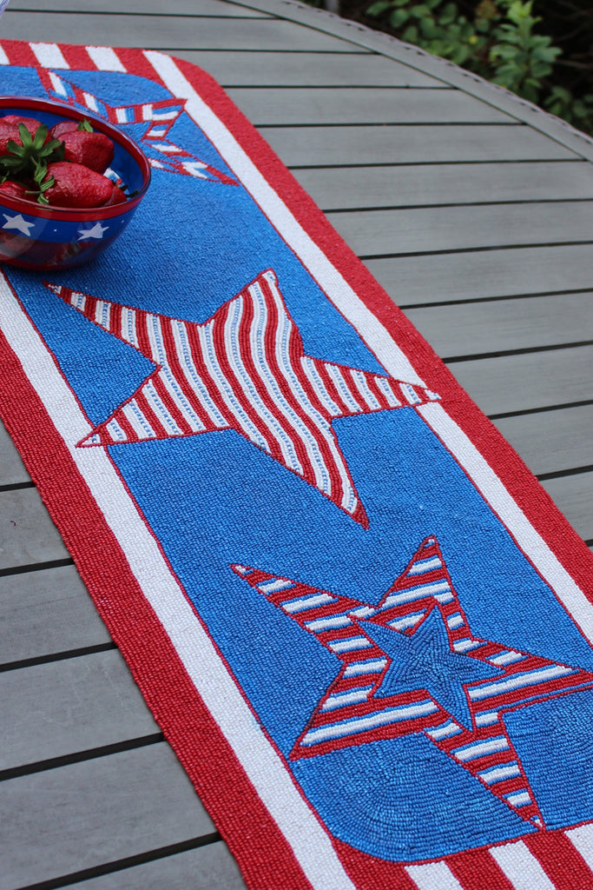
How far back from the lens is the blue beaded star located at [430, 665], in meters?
0.730 meters
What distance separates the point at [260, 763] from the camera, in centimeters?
67.8 centimeters
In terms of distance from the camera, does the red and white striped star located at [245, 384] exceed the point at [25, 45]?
no
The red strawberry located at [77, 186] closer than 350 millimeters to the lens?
no
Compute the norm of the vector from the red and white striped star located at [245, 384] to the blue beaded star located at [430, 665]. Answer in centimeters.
22.1 centimeters
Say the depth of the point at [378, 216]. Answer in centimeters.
101.0 centimeters
